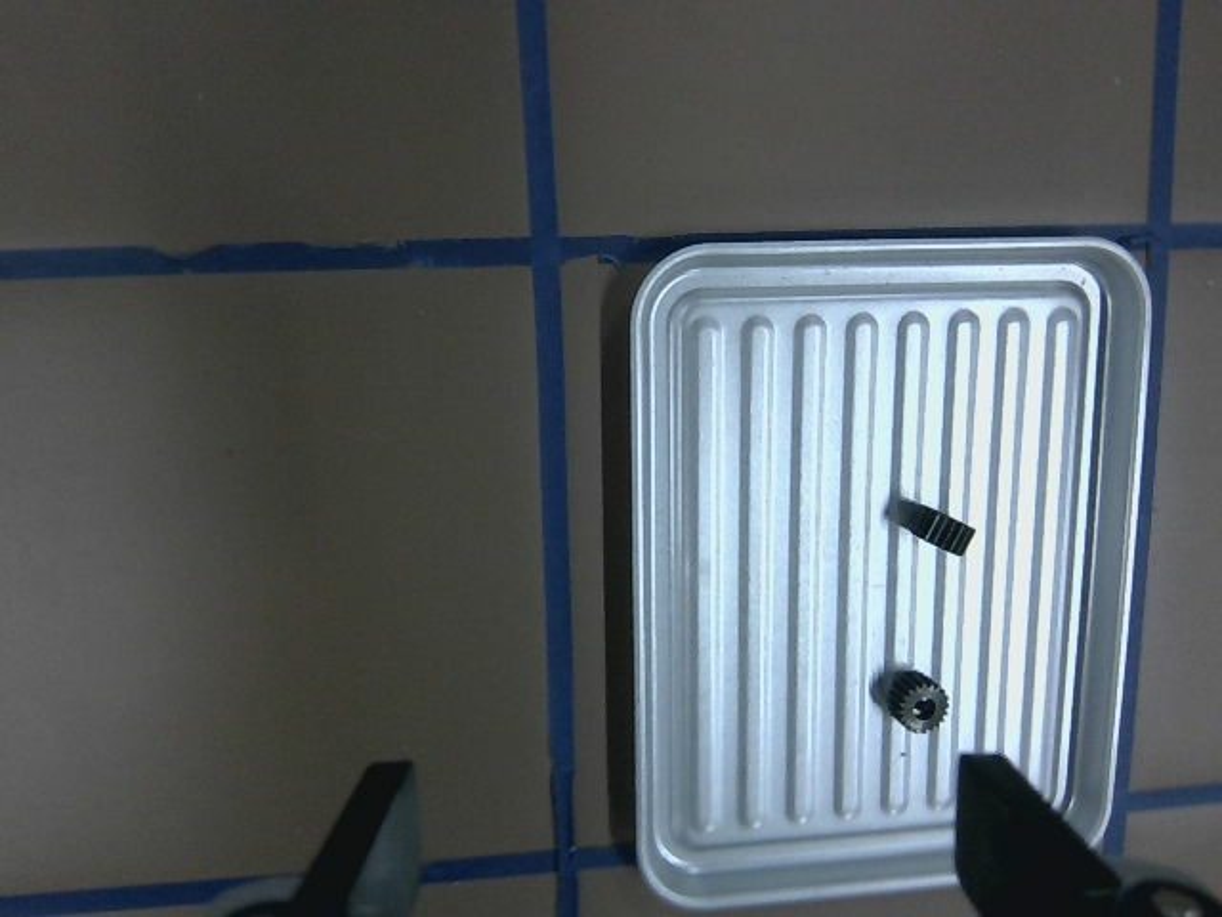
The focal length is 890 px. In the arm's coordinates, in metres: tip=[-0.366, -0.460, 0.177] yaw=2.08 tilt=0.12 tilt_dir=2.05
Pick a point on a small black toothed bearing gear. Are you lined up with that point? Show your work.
Small black toothed bearing gear: pixel (919, 702)
Where the gripper would land: (589, 557)
Offset right in the picture ≈ 0.131 m
Offset up in the picture ≈ -0.065 m
Picture right, in the arm's axes = (cos(yaw), sin(yaw)) = (cos(2.08), sin(2.08)) = (-0.487, 0.873)
Picture up, in the arm's axes = (-sin(yaw), cos(yaw)) = (-0.873, -0.487)
Move = offset right × picture right + offset up × picture up = 0.131 × (-0.487, 0.873) + (-0.065) × (-0.873, -0.487) = (-0.007, 0.146) m
Target = tip + move = (-0.366, -0.460) + (-0.007, 0.146) = (-0.373, -0.314) m
Distance to move = √((-0.007)² + 0.146²) = 0.146 m
Lined up (within 0.02 m)? 0.146 ≥ 0.02, so no
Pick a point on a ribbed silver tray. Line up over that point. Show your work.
Ribbed silver tray: pixel (821, 383)
Where the gripper would land: (589, 557)
Offset right in the picture ≈ 0.090 m
Offset up in the picture ≈ 0.064 m
Picture right, in the arm's axes = (cos(yaw), sin(yaw)) = (cos(2.08), sin(2.08)) = (-0.487, 0.873)
Picture up, in the arm's axes = (-sin(yaw), cos(yaw)) = (-0.873, -0.487)
Move = offset right × picture right + offset up × picture up = 0.090 × (-0.487, 0.873) + 0.064 × (-0.873, -0.487) = (-0.100, 0.047) m
Target = tip + move = (-0.366, -0.460) + (-0.100, 0.047) = (-0.466, -0.413) m
Distance to move = √((-0.100)² + 0.047²) = 0.110 m
Lined up to begin with (within 0.02 m)? 0.110 ≥ 0.02, so no
